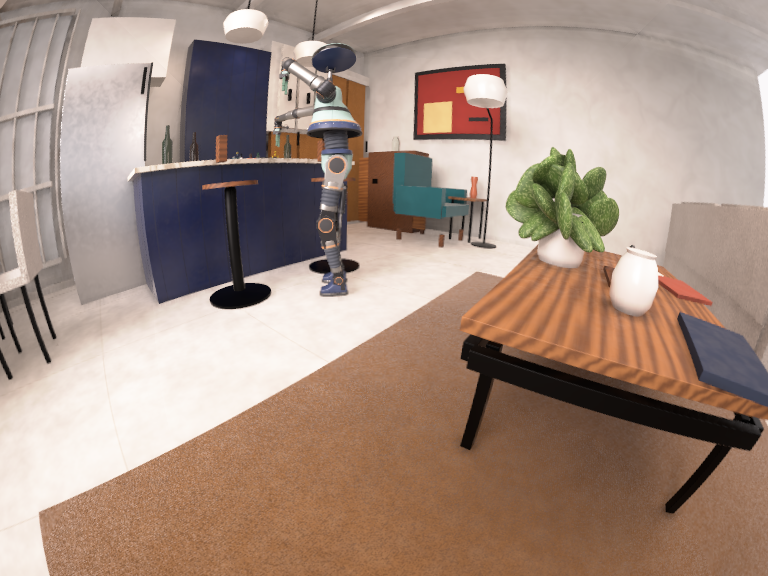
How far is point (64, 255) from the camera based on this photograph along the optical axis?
1671mm

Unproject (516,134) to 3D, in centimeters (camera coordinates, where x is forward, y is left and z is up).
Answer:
(336.2, -181.2, 209.9)

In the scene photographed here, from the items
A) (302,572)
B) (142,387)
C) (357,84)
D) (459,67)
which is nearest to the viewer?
(302,572)

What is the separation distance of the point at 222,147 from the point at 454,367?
1848mm

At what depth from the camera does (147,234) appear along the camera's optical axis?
4.812 ft

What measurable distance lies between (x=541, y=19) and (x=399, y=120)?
9.356 ft

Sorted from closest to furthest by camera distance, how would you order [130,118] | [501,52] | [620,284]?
[620,284]
[130,118]
[501,52]

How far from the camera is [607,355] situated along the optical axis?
440 millimetres

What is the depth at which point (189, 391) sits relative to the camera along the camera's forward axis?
92.0cm

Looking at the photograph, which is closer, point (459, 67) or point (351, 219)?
point (459, 67)

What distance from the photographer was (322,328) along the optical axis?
1.474m

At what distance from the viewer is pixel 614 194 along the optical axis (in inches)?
109.99

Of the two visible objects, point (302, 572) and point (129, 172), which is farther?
point (129, 172)

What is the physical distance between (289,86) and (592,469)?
4540mm

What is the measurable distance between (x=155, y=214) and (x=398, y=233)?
276.7cm

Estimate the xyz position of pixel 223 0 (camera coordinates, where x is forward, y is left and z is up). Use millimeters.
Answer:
(1983, 1997, 3577)

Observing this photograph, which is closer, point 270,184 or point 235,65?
point 270,184

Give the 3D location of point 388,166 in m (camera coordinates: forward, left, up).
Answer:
(4.095, -0.067, 1.796)

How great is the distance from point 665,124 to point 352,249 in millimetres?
4319

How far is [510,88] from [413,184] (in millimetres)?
2052

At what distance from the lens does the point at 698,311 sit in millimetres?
615

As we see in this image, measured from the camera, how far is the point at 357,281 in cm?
216.6

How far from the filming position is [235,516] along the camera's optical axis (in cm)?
49.8
